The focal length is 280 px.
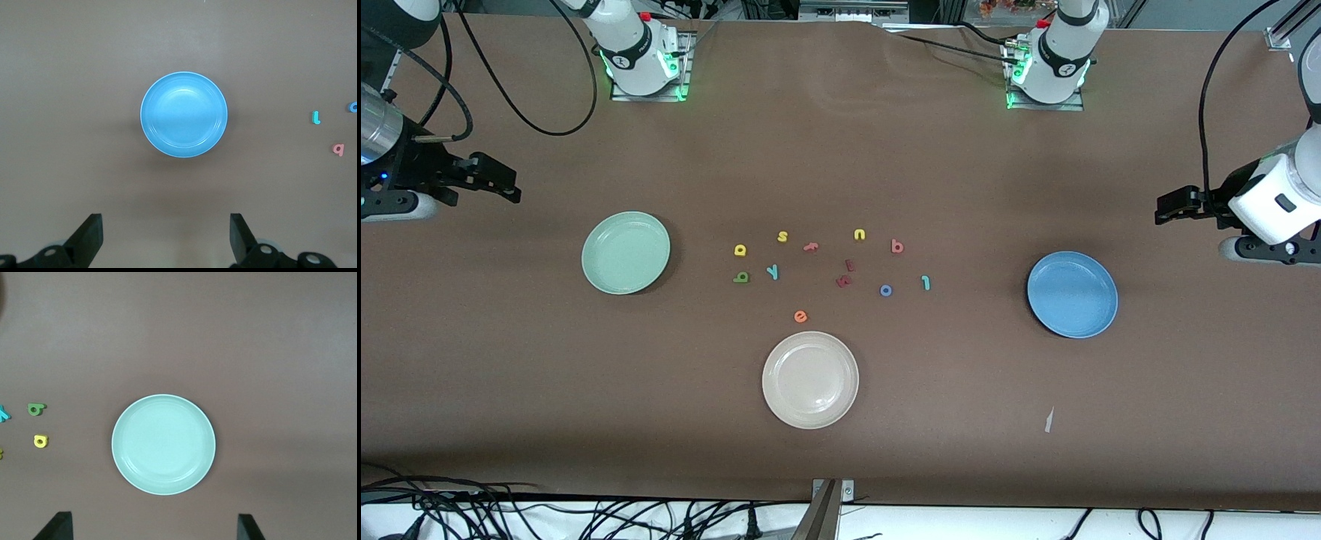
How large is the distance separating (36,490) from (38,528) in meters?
0.089

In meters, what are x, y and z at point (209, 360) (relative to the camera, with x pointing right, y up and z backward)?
(0.058, 0.084, -0.534)

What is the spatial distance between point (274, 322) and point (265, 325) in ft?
0.054

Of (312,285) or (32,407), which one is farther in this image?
(32,407)

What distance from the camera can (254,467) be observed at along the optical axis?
0.557 meters

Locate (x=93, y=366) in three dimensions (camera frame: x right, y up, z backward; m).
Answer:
(-0.163, 0.075, -0.542)

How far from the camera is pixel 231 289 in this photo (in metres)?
0.517

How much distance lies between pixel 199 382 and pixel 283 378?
0.517ft

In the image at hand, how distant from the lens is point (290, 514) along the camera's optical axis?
1.861ft

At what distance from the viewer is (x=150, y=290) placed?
1.711 ft

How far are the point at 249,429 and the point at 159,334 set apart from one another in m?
0.252

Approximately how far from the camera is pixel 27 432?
0.564 meters

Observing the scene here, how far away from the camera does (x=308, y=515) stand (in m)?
0.566

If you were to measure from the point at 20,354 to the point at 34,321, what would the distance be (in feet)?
0.228

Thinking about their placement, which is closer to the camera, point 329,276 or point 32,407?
point 329,276

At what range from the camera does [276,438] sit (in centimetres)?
54.9

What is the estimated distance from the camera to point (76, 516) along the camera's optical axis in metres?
0.584

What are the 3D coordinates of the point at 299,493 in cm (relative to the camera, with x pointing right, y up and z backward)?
(24.6, -17.6, -56.1)

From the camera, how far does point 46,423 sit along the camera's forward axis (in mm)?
560

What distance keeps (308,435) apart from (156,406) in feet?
0.987
